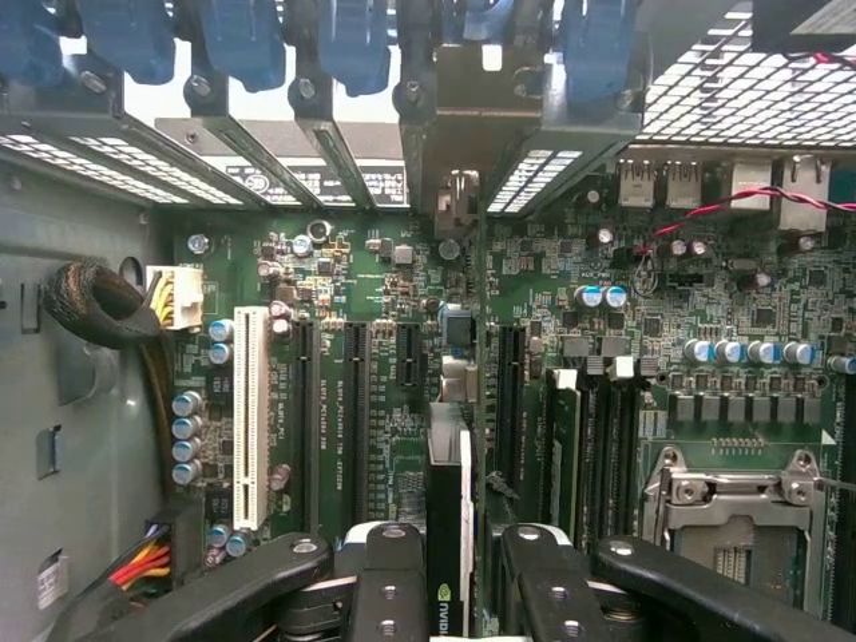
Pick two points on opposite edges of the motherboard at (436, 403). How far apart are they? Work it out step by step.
Actual size: about 27.0 cm
Opposite edges: (178, 403), (844, 403)
Apparent size = 844 - 178 = 666 px
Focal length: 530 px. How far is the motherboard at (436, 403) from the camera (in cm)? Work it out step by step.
Depth = focal length * actual size / apparent size = 530 * 27.0 / 666 = 21.5 cm
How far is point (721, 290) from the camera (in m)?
0.212
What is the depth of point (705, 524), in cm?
21.3
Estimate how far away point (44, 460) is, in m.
0.152
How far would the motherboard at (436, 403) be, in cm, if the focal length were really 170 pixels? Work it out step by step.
Depth = focal length * actual size / apparent size = 170 * 27.0 / 666 = 6.9 cm
